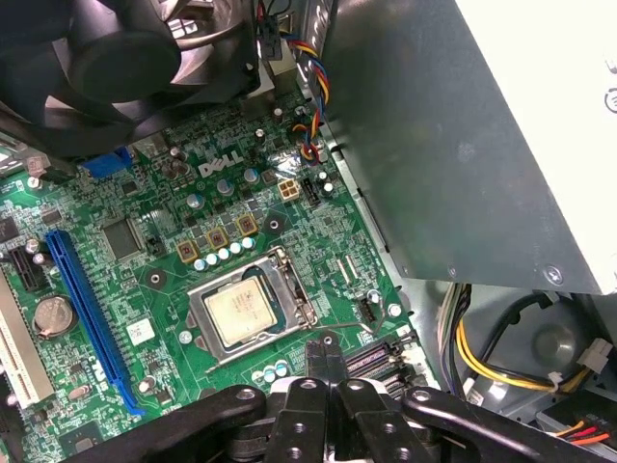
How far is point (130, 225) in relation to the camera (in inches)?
8.67

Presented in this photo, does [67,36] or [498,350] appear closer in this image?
[67,36]

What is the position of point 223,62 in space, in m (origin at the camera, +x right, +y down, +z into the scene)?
(-0.035, -0.075, 0.161)

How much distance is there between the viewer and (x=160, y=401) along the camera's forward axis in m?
0.213

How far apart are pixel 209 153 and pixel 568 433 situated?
0.824 feet

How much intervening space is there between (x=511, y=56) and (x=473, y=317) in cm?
18.7

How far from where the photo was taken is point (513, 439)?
3.40 inches

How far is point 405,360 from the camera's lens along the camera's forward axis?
214 mm

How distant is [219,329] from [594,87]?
0.192m

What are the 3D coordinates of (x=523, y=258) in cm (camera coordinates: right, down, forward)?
(6.5, 0.6, 11.3)

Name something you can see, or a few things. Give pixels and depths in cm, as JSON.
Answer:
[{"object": "cpu", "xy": [242, 314], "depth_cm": 21.6}, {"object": "black fan", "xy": [126, 58], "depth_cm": 12.3}, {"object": "metal-framed socket", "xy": [290, 280], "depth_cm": 21.9}, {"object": "grey power supply", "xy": [463, 145], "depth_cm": 11.7}]

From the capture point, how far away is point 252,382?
0.220m

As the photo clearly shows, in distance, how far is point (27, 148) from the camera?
192mm

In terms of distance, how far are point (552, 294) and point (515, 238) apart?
165mm

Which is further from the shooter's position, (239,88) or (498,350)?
(498,350)

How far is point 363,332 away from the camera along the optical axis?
22.7cm

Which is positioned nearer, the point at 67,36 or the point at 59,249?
the point at 67,36

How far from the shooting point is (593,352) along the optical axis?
233mm
